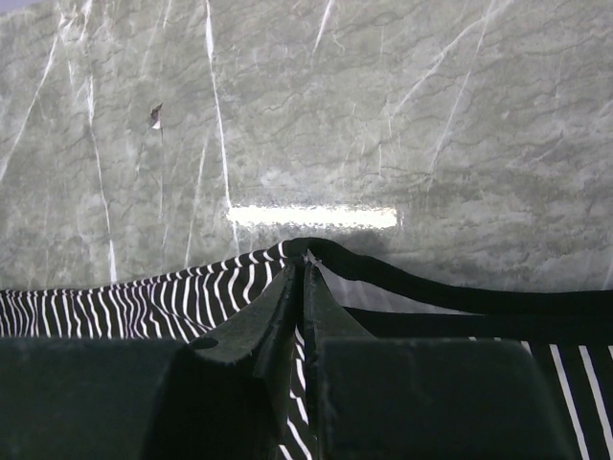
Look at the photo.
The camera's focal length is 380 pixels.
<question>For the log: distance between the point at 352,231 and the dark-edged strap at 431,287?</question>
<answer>~4.5 centimetres</answer>
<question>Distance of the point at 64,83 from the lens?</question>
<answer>~25.7 centimetres</answer>
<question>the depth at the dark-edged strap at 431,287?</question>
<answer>~16.9 centimetres</answer>
